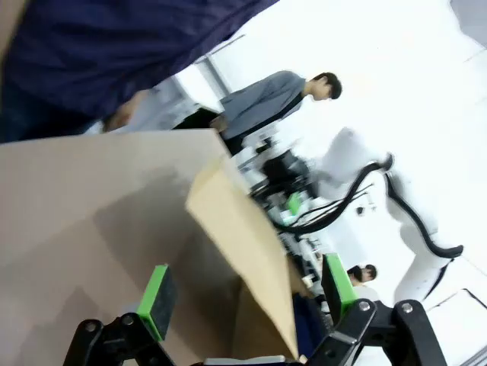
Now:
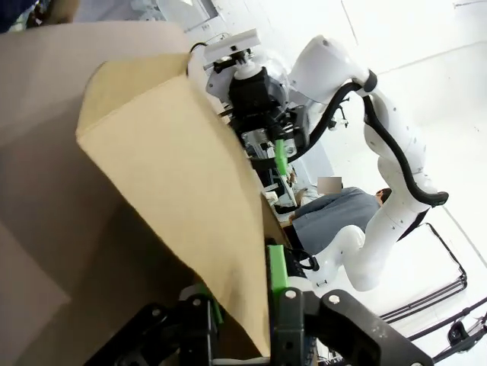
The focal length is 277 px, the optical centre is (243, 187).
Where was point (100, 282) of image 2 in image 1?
[177, 293]
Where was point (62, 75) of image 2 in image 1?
[147, 165]
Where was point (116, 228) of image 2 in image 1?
[187, 265]
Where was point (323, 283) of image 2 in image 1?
hidden
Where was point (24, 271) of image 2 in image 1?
[135, 270]
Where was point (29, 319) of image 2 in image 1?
[135, 297]
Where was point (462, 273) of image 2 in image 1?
out of view
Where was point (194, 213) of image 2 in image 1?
[242, 242]
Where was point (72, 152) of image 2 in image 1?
[159, 214]
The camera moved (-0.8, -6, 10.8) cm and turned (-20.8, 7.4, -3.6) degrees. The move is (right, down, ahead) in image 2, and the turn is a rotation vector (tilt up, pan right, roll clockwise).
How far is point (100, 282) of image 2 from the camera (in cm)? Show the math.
Match in image 1: (177, 293)
Lens distortion: too large to triangulate
Depth by eye: about 16.1 cm
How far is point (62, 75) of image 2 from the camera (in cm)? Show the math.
Match in image 1: (147, 165)
Lens distortion: too large to triangulate
Depth by eye: about 18.3 cm
